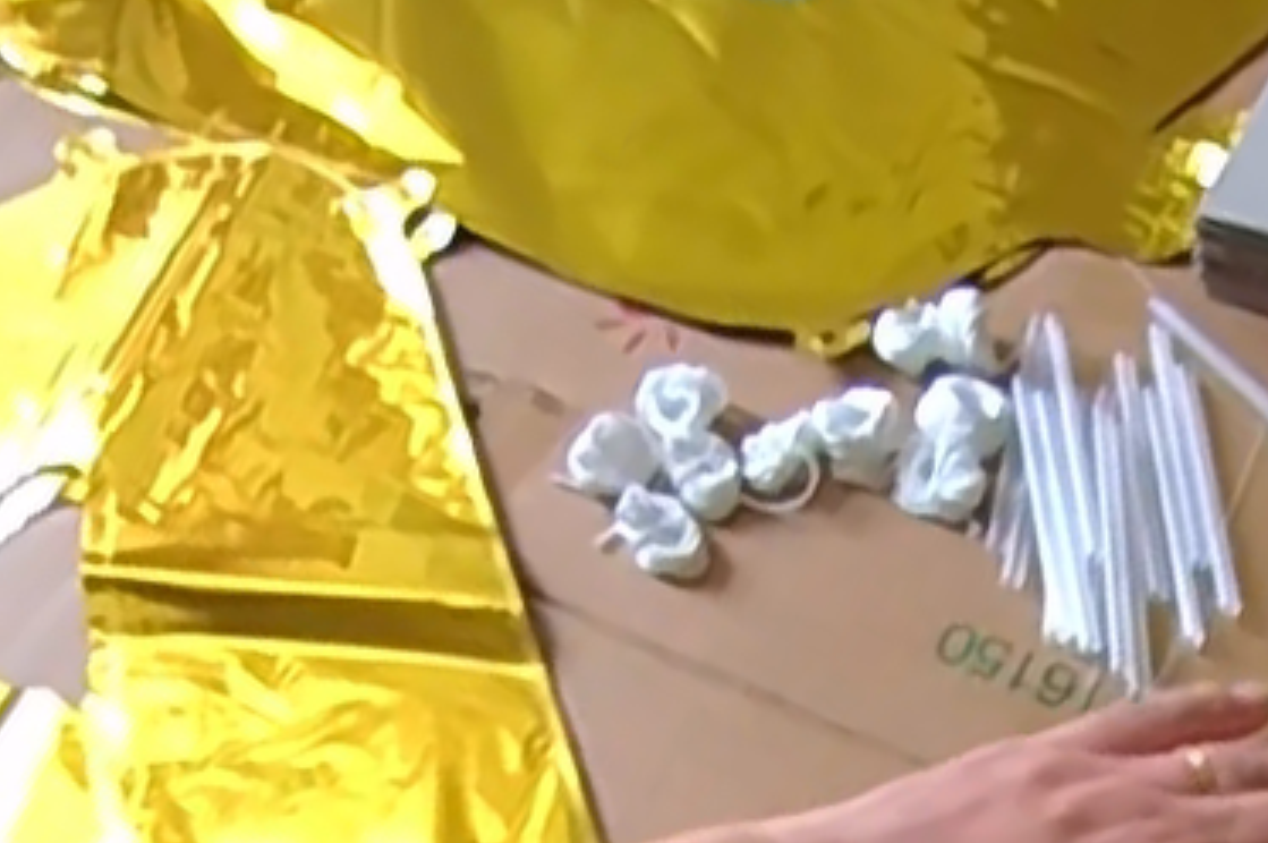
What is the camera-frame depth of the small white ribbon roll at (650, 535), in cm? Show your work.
Edge pixels: (611, 507), (713, 565)
Real span across the line of sight ≈ 2.8 cm
Span in the image = √((713 - 611)² + (565 - 507)²) = 117 px
Focal length ≈ 1950 px
Distance = focal length · real span / span in the image = 1950 · 2.8 / 117 = 46.7 cm
